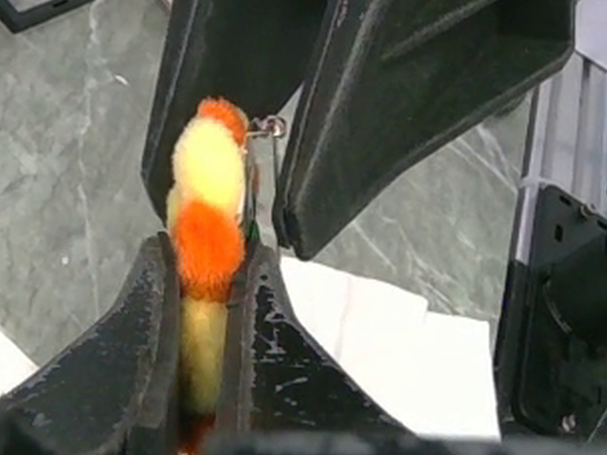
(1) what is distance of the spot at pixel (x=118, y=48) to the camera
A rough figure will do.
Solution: Approx. 0.52 meters
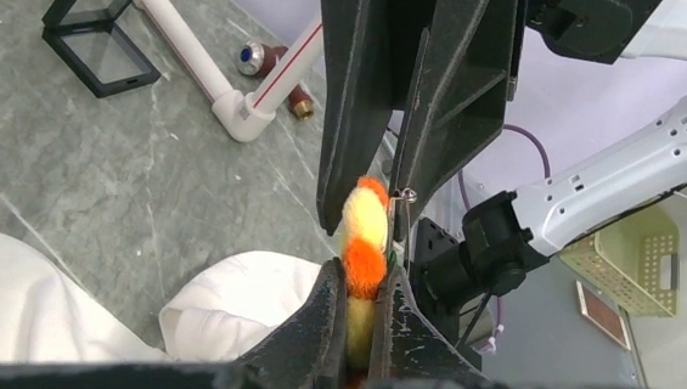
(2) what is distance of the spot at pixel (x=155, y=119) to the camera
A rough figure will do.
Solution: Approx. 0.49 meters
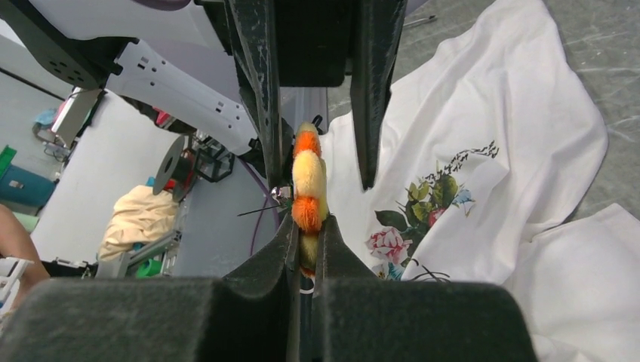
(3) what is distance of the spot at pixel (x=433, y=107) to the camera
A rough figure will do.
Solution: Approx. 0.47 meters
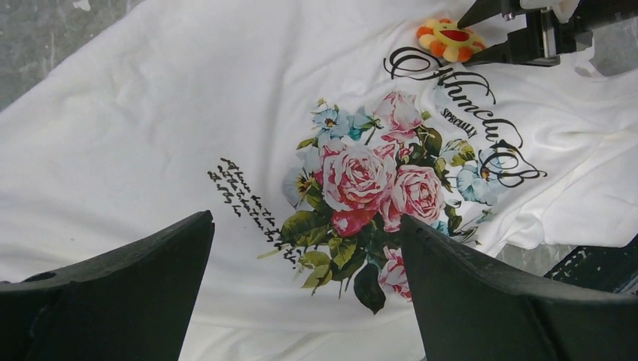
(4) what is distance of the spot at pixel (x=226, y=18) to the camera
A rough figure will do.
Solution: Approx. 0.29 meters
